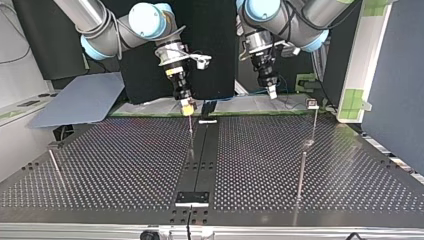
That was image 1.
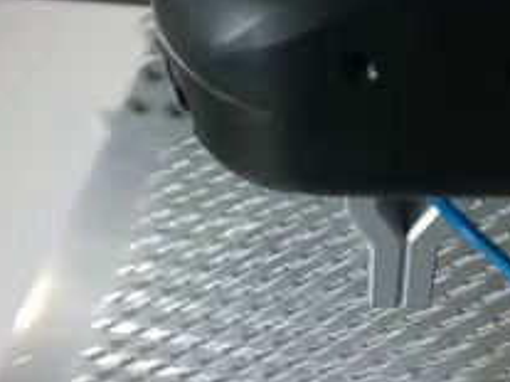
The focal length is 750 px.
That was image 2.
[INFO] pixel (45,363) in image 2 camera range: 0.466 metres
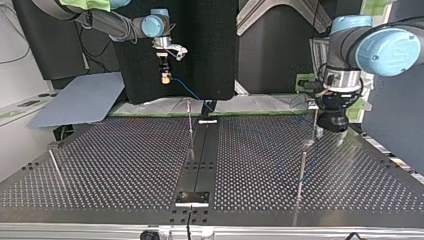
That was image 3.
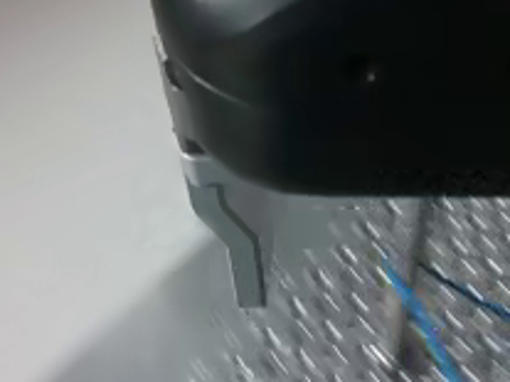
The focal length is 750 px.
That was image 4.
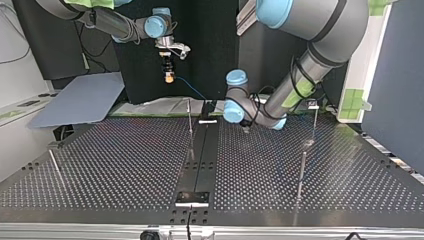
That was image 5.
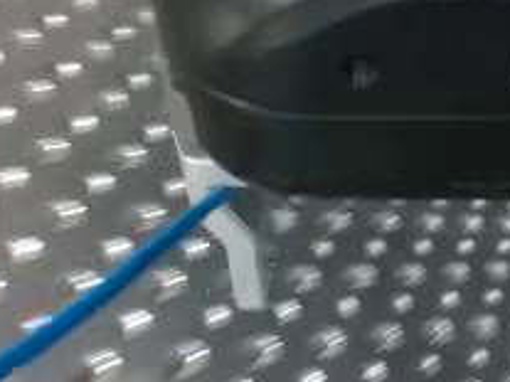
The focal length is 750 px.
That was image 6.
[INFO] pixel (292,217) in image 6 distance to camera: 0.213 metres
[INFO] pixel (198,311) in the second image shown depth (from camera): 0.457 metres
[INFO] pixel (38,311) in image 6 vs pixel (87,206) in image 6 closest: pixel (38,311) in image 6
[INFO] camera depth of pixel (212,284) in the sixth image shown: 0.184 metres
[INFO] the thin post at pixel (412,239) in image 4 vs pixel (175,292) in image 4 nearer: the thin post at pixel (412,239) in image 4
